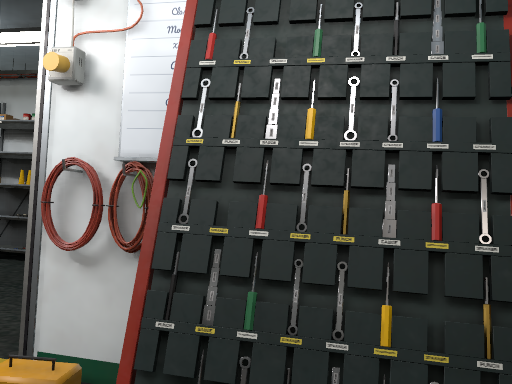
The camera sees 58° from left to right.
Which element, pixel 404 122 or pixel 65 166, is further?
pixel 65 166

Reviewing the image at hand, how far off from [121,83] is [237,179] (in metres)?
1.026

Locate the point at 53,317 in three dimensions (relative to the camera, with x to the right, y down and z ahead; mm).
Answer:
(-887, 550, 2043)

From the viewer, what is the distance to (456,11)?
1.255 m

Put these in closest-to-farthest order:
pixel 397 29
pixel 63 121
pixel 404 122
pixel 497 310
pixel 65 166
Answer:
pixel 497 310, pixel 404 122, pixel 397 29, pixel 65 166, pixel 63 121

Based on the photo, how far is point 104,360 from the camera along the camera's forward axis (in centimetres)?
197.5

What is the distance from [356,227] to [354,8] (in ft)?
2.140

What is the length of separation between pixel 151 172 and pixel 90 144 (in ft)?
1.046

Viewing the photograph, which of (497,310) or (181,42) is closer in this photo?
(497,310)

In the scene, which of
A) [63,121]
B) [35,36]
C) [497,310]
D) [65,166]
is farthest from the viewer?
[35,36]

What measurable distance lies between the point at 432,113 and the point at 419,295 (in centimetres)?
46.2

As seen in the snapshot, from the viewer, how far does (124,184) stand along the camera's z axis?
1.988 metres

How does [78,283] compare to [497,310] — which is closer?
[497,310]

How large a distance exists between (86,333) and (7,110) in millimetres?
5049

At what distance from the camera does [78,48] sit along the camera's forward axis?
200.9cm

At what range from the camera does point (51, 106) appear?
209.1 cm

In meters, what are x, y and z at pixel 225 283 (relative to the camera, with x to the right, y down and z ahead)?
(-0.078, 0.234, 1.190)

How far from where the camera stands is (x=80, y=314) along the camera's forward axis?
201.2 cm

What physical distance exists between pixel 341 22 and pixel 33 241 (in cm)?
159.9

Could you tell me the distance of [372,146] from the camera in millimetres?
1192

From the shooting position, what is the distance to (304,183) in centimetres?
121.6

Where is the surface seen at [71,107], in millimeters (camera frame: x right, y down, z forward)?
(-818, -375, 2066)

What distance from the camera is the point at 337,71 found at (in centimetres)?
128.0
